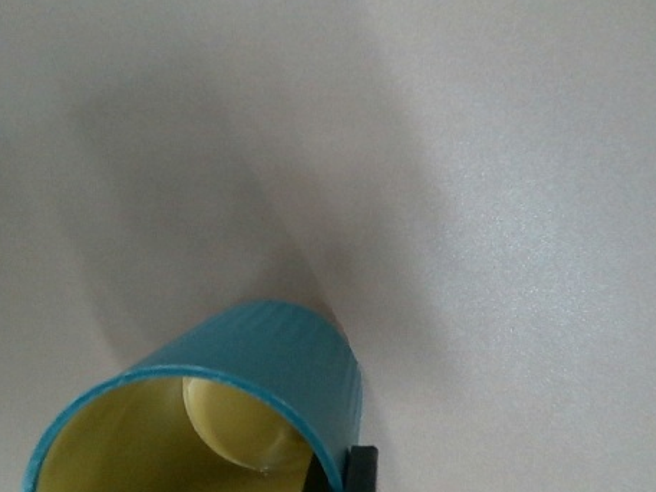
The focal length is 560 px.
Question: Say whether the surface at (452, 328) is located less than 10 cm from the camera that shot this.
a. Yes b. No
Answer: b

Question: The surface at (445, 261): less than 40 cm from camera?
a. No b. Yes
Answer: b

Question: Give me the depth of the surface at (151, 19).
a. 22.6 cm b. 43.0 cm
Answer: a

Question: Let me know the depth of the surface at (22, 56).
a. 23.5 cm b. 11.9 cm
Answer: a

